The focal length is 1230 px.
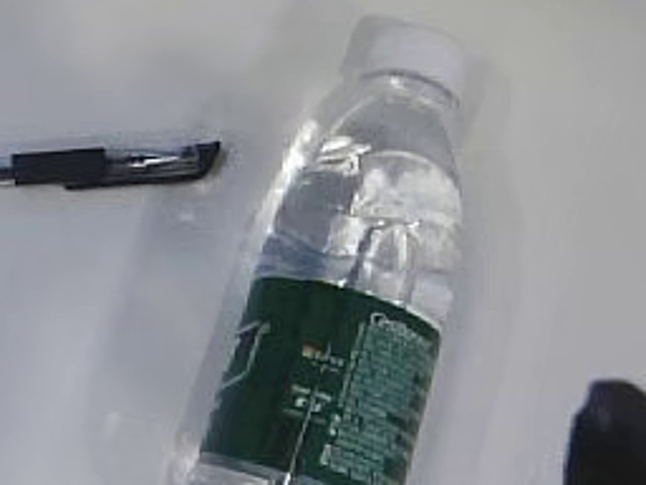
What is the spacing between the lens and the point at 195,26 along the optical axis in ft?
1.375

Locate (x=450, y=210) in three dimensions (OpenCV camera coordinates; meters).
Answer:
(0.039, -0.010, 0.379)

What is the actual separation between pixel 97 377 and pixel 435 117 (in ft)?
0.440

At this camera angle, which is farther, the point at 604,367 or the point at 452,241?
the point at 604,367

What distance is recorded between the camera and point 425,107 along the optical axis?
39.5 cm

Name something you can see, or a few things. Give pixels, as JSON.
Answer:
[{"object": "water bottle", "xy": [344, 314]}]

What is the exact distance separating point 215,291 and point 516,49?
0.476 feet

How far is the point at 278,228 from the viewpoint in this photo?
0.382 metres

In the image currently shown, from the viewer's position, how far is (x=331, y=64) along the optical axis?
1.412 feet

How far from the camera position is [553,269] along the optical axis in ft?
1.433

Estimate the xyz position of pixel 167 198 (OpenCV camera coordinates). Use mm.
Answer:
(-51, -14, 403)

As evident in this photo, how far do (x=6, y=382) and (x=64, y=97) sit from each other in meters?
0.094

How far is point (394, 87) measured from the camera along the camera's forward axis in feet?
1.298

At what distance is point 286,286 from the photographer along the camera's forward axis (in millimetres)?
360

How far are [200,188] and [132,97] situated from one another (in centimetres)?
3.8

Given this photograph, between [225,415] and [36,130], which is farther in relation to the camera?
[36,130]

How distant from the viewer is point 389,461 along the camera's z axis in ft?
1.147
